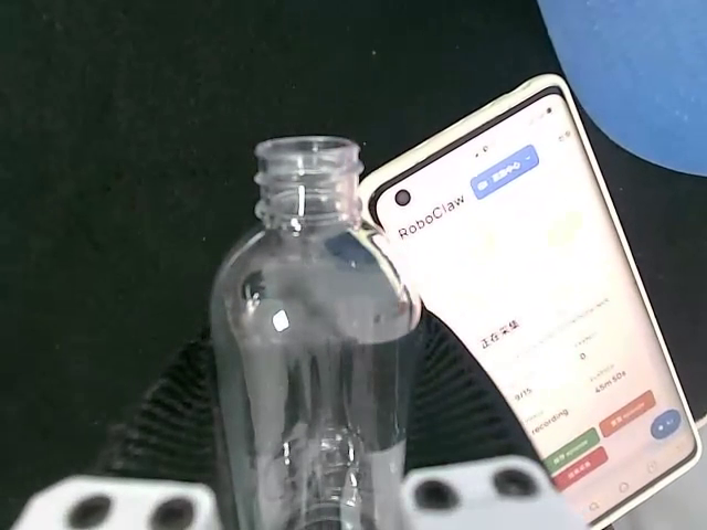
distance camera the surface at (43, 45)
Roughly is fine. Looks like 13 centimetres.
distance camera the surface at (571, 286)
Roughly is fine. Looks like 17 centimetres.
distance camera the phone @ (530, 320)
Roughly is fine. Looks like 17 centimetres.
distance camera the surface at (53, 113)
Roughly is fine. Looks like 13 centimetres.
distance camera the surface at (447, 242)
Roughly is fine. Looks like 16 centimetres.
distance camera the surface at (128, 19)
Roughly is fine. Looks like 13 centimetres.
